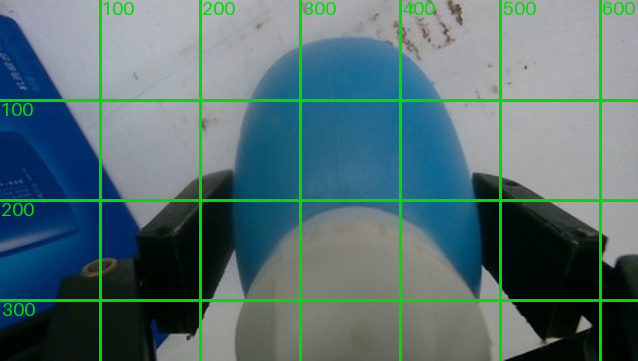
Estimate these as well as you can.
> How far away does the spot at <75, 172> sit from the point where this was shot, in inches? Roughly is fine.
8
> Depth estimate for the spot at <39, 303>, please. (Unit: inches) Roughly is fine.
6
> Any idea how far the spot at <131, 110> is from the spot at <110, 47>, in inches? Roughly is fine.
2
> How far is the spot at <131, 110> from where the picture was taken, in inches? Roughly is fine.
9
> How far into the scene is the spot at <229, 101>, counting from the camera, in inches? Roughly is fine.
9
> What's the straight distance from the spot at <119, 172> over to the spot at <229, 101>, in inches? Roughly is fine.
4
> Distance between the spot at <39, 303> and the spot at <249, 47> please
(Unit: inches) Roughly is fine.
7
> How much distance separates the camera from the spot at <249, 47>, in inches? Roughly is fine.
9
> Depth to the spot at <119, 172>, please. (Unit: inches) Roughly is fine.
9
